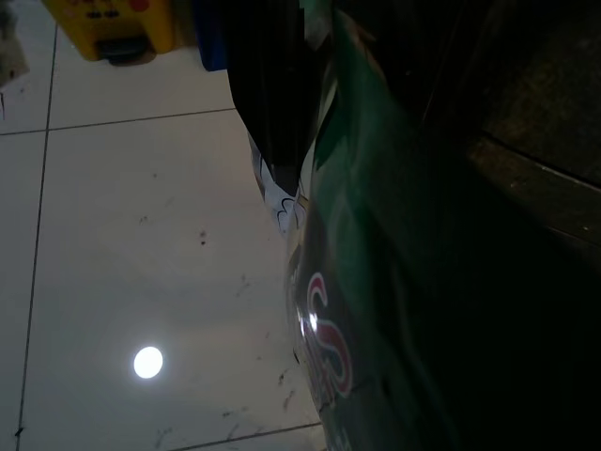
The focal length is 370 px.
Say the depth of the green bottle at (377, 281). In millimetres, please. 74 millimetres
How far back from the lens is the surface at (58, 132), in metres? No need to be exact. 0.58 metres
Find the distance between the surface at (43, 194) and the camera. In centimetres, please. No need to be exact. 55 centimetres
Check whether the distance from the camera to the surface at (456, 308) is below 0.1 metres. Yes
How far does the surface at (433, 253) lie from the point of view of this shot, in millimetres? 65 millimetres
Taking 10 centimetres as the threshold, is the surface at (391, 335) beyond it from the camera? No
